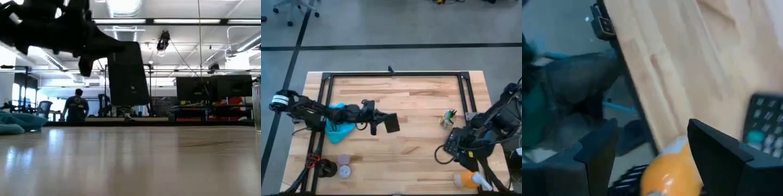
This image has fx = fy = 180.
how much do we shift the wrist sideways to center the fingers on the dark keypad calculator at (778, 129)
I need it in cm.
Maybe 22.0 centimetres right.
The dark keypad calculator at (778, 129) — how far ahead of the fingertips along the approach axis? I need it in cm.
Something like 16.3 centimetres.
